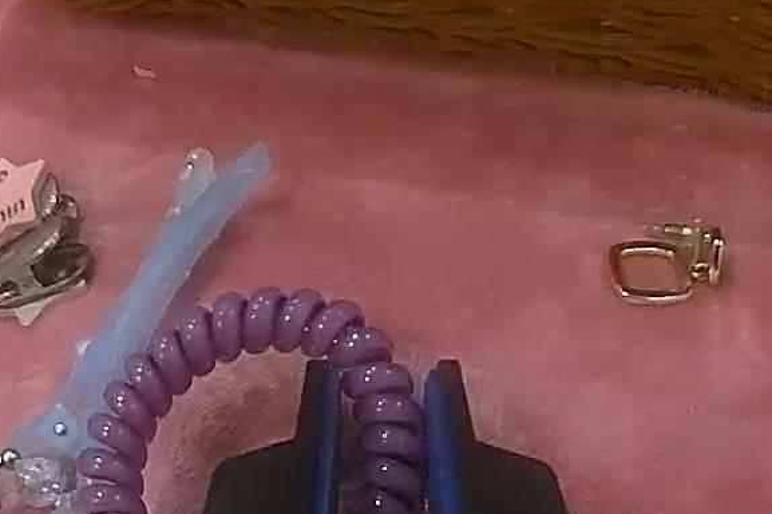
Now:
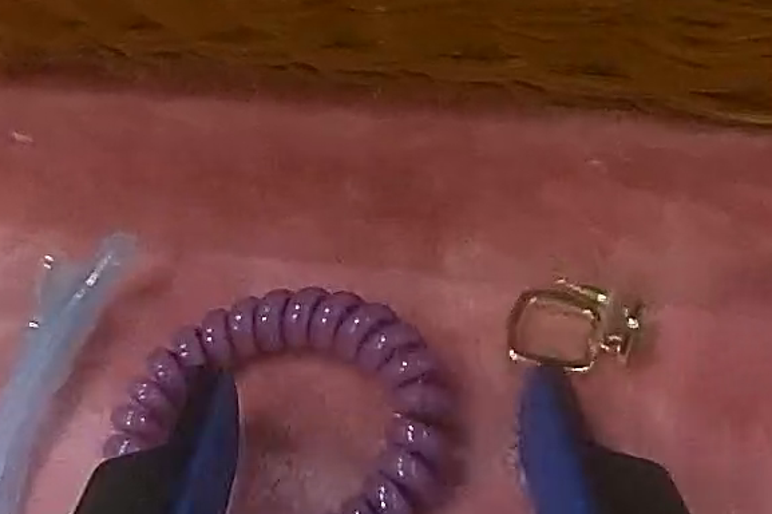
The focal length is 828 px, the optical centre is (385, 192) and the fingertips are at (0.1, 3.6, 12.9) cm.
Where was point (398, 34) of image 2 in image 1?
[520, 1]
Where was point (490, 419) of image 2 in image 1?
[592, 325]
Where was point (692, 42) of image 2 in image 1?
out of view
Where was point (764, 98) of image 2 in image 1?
out of view
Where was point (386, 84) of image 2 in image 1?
[492, 53]
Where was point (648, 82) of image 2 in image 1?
[728, 60]
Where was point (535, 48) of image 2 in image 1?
[639, 22]
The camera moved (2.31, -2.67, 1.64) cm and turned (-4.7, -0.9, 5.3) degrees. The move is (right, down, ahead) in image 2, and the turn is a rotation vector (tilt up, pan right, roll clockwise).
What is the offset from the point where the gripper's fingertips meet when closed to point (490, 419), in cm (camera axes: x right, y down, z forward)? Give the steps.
Same point in image 1: (592, 325)
Lens distortion: small
Without the rotation = (592, 325) rotated by (4.7, 0.9, -5.3) degrees = (612, 236)
Parallax in y = 236 - 419 = -183 px
Pixels from centre = 236 - 192 = 44 px
Depth = (focal length * move down - pixels from centre * move ahead) / parallax = (828 * (-2.67) - 44 * 1.64) / (-183) = (-2210.76 - 72.16) / (-183) = -2282.92 / (-183) = 12.5 cm
Right of the camera = (x - centre x) * depth / focal length = (490 - 385) * 12.5 / 828 = 1.6 cm
Down from the camera = (y - centre y) * depth / focal length = (419 - 192) * 12.5 / 828 = 3.4 cm
From the fingertips = (right, down, depth) - fingertips = (1.6, 3.4, 12.5) - (0.1, 3.6, 12.9) = (1.5, -0.2, -0.4) cm
Would closing now pinch that exact spot? yes
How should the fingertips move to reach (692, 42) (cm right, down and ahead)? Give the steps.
Same point in image 1: out of view, so can't triangulate
Depth by eye ~ 11.3 cm
Right of the camera ~ 4.5 cm
Down from the camera ~ -2.2 cm
From the fingertips = (right, down, depth) - fingertips = (4.5, -2.2, 11.3) - (0.1, 3.6, 12.9) = (4.4, -5.8, -1.6) cm
Would closing now pinch that exact spot? no
